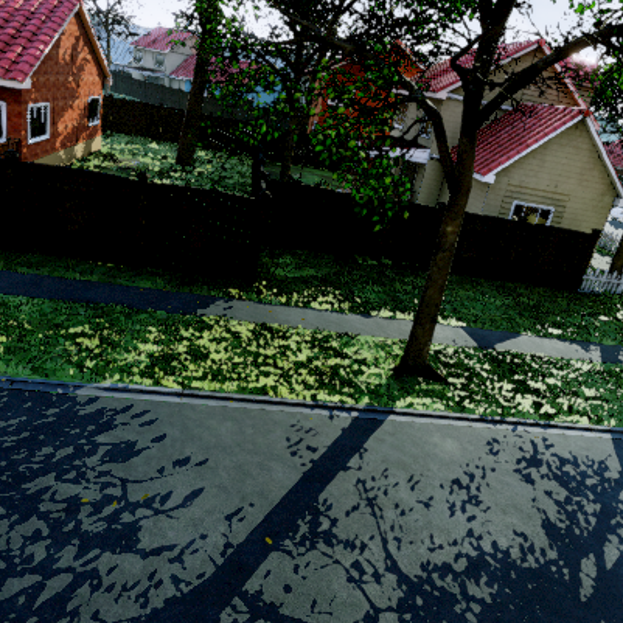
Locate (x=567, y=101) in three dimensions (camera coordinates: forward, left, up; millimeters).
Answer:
(24167, -13130, 10770)

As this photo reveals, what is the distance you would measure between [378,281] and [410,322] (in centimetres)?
250

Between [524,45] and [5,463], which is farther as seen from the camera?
[524,45]

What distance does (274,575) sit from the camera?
6.37 metres

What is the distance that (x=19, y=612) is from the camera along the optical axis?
549cm

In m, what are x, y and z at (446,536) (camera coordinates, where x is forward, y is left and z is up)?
(7.39, -1.93, -3.15)

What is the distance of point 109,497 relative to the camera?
6942 mm

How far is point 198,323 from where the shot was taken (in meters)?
11.4

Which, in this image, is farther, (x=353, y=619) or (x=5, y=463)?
(x=5, y=463)

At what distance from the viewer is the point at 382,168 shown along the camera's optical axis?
23.5ft

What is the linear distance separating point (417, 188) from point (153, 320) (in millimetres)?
18579

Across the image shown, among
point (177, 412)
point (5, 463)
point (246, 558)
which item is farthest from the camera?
point (177, 412)

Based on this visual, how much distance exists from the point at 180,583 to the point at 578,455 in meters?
7.57

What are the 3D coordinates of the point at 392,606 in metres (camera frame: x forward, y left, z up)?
(6.29, -0.97, -3.47)

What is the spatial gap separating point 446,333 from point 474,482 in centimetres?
550

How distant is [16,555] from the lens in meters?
6.02

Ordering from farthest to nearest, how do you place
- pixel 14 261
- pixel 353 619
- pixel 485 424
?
pixel 14 261 > pixel 485 424 > pixel 353 619

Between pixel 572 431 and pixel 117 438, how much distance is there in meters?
8.82

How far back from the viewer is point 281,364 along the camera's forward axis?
10546 millimetres

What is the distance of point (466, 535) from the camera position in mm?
7478

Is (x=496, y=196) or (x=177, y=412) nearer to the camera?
(x=177, y=412)

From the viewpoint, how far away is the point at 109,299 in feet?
38.3

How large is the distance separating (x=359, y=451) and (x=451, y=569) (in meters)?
2.31
